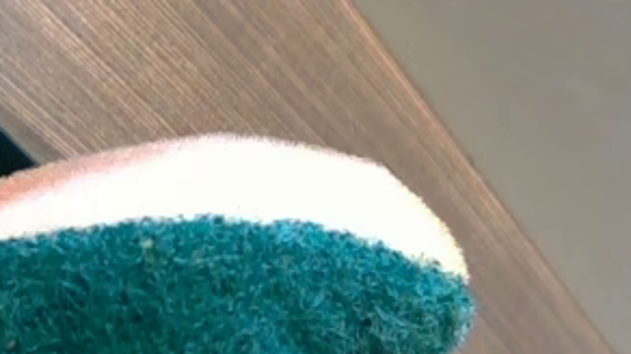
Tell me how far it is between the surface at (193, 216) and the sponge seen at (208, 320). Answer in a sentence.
The estimated distance from the sponge seen at (208, 320) to the surface at (193, 216) is 10 millimeters.
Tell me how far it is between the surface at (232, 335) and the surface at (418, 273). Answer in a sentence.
The estimated distance from the surface at (418, 273) to the surface at (232, 335) is 19 millimeters.
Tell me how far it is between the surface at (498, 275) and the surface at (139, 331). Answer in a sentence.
The estimated distance from the surface at (139, 331) to the surface at (498, 275) is 495 millimeters.
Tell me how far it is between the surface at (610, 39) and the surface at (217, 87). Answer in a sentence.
The estimated distance from the surface at (217, 87) to the surface at (610, 39) is 227 millimeters.
